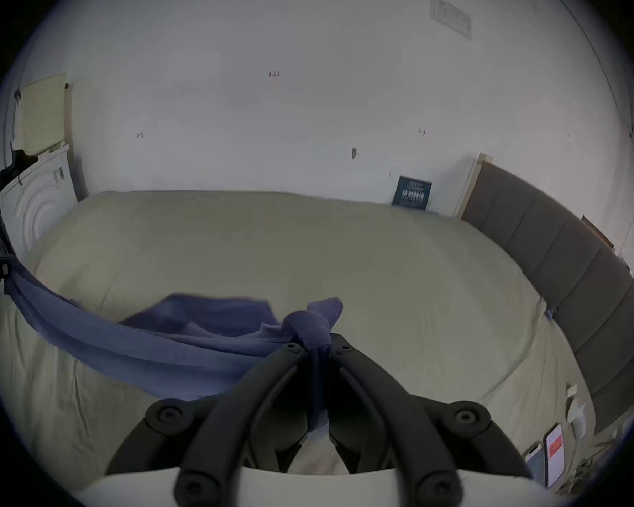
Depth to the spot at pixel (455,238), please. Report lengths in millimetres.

621

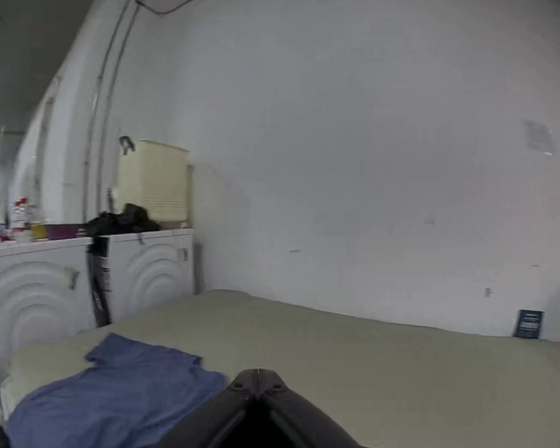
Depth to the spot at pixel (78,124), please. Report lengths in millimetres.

1332

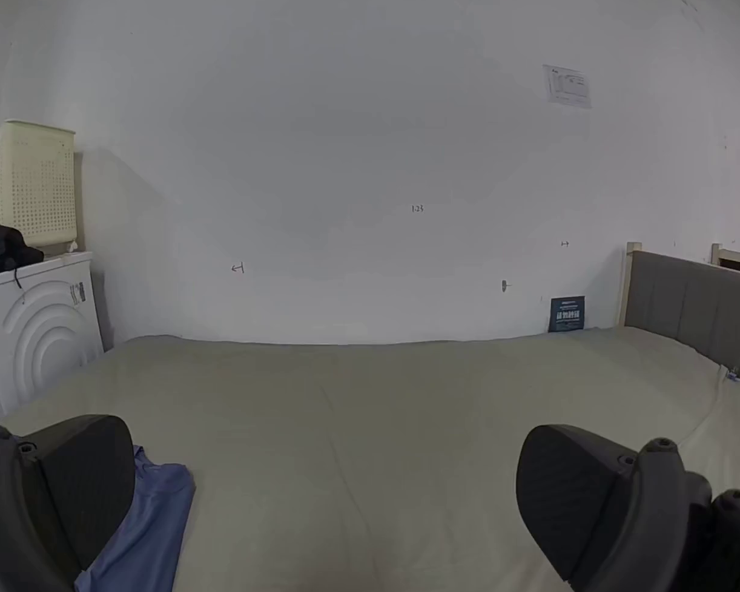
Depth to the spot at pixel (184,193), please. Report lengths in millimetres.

1103

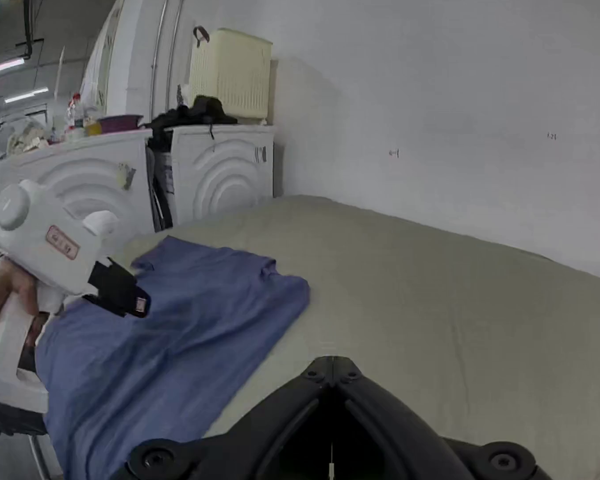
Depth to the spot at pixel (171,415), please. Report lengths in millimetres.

224

